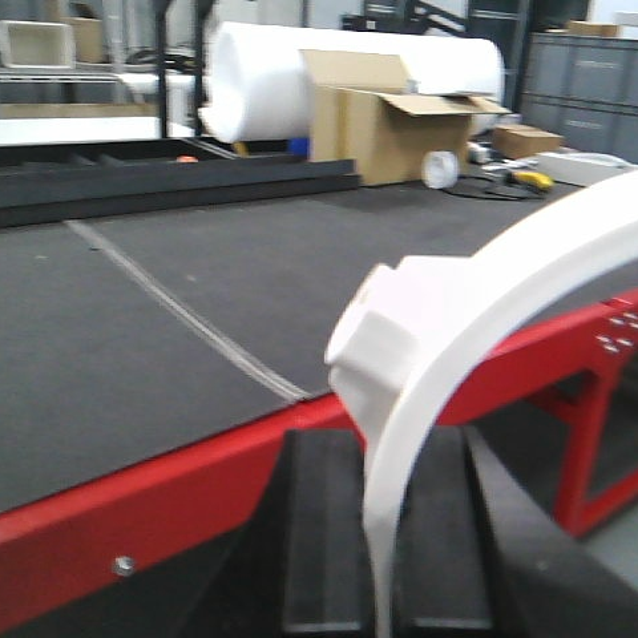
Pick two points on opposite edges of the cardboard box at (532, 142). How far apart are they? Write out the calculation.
Physical size ≈ 23.4 cm
Edges: (492, 142), (562, 142)
Size in the image = 562 − 492 = 70 px
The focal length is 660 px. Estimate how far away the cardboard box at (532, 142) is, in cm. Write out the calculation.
Depth = focal length × physical size / size in the image = 660 × 23.4 / 70 = 220.6 cm
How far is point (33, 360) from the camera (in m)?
0.81
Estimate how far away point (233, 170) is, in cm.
148.9
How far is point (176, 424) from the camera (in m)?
0.70
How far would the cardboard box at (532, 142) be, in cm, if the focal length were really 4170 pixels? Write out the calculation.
Depth = focal length × physical size / size in the image = 4170 × 23.4 / 70 = 1394.0 cm
